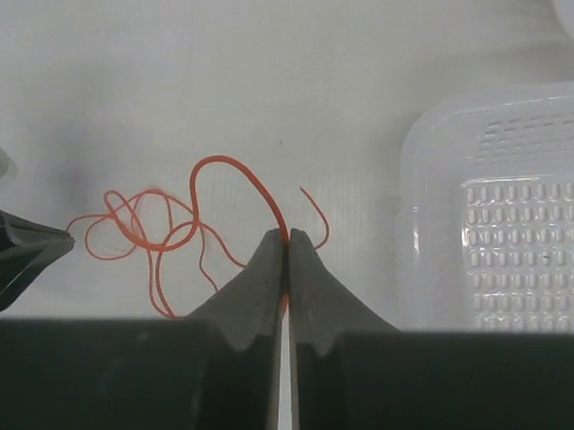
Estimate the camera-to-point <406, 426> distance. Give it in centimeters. 3.0
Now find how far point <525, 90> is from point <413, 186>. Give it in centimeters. 7.6
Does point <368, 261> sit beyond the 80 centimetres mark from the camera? no
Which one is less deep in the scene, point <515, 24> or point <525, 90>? point <525, 90>
